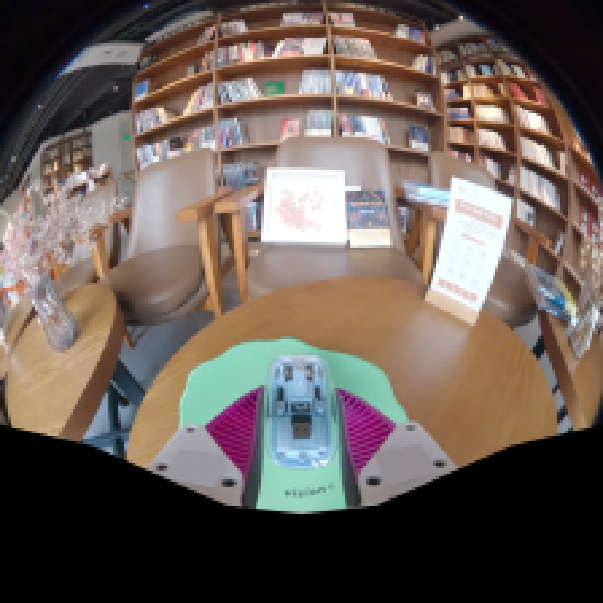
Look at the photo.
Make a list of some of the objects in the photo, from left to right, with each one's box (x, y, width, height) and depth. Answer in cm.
1. brown leather chair: [100, 148, 132, 178], 69.5 cm
2. dark book: [167, 137, 16, 22], 144.8 cm
3. green mouse pad: [180, 339, 226, 172], 27.7 cm
4. brown leather chair: [248, 137, 175, 159], 78.5 cm
5. white framed picture: [261, 167, 86, 78], 80.2 cm
6. dark book: [345, 191, 48, 57], 77.8 cm
7. dark book: [409, 127, 19, 24], 135.0 cm
8. white sign stand: [425, 178, 86, 148], 25.7 cm

